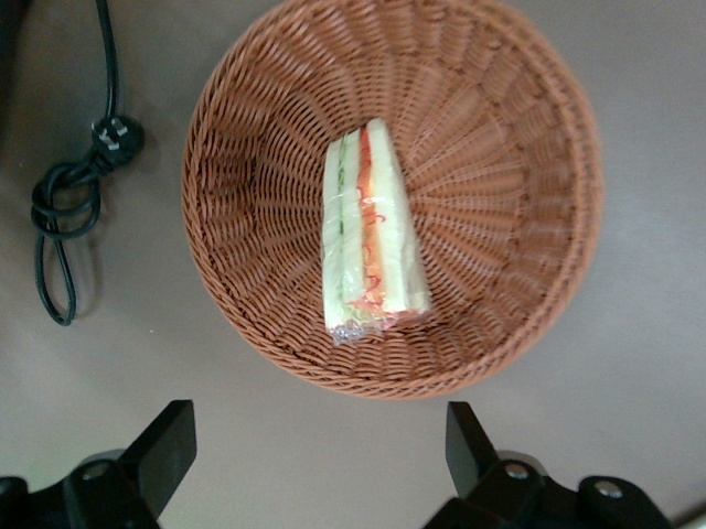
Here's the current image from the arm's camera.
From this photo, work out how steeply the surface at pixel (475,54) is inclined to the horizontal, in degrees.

56°

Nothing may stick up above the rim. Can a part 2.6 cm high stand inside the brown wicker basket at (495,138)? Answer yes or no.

Yes

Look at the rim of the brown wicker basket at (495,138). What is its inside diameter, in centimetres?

27.4 cm

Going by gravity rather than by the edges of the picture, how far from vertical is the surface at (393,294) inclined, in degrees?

45°

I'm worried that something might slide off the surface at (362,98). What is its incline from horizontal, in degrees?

3°

